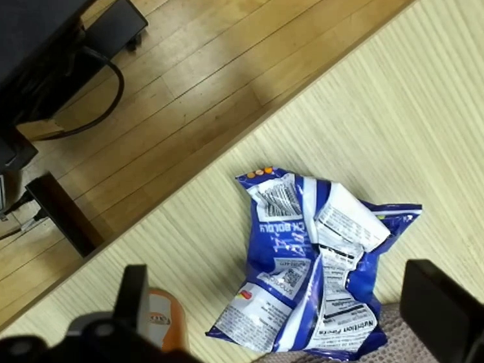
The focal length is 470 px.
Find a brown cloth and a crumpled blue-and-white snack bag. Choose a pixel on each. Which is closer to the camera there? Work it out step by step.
Brown cloth: pixel (405, 355), depth ≈ 36.0 cm
Crumpled blue-and-white snack bag: pixel (312, 266), depth ≈ 31.1 cm
Compare the depths: 31.1 < 36.0
Answer: crumpled blue-and-white snack bag
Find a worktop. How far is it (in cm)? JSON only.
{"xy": [448, 129], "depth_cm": 34.9}
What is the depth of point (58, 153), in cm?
105.2
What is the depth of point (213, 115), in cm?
104.3
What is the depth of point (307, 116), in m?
0.342
